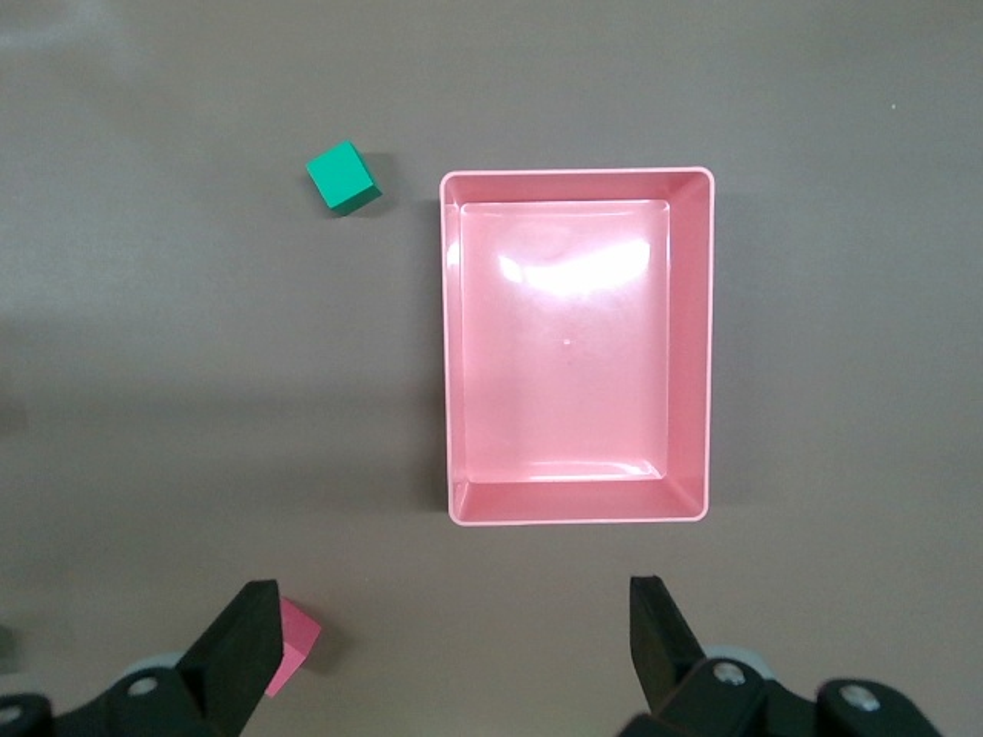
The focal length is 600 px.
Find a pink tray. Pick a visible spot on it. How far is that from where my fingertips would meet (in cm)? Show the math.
Where the fingertips would meet: at (456, 587), depth: about 16.4 cm
Pink tray: at (450, 338), depth: about 58.6 cm
Ahead = object depth - fingertip depth = 58.6 - 16.4 = 42.2 cm
Right of the fingertips: about -3.3 cm
Down from the fingertips: about -9.2 cm
Distance = sqrt(ahead^2 + right^2 + down^2) = sqrt(42.2^2 + (-3.3)^2 + (-9.2)^2) = 43.3 cm
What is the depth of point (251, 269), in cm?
62.6
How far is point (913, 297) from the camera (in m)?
0.620
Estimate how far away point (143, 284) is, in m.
0.629
